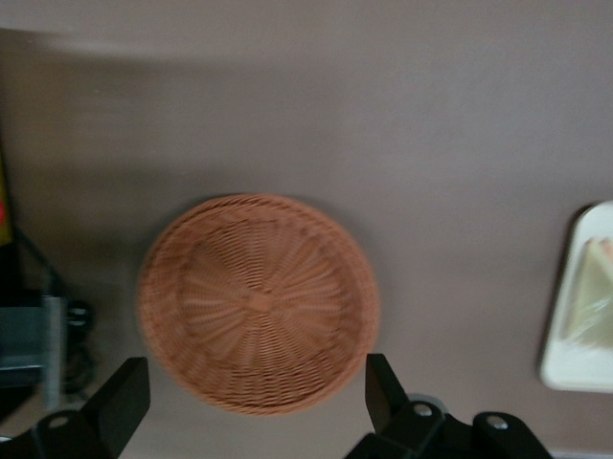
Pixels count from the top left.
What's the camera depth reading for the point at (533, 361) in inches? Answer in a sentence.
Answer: The distance between the camera and the point at (533, 361) comes out to 20.6 inches.
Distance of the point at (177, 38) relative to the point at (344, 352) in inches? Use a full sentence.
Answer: From the point at (344, 352) to the point at (177, 38) it is 17.0 inches.
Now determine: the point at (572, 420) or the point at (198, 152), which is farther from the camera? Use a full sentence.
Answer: Looking at the point at (572, 420) and the point at (198, 152), the one further back is the point at (572, 420).
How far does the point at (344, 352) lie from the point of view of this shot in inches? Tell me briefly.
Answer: The depth of the point at (344, 352) is 19.0 inches.
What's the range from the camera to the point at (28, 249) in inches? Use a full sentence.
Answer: The photo places the point at (28, 249) at a depth of 19.4 inches.
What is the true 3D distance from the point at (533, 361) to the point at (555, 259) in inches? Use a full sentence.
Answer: The distance separating the point at (533, 361) and the point at (555, 259) is roughly 6.0 inches.
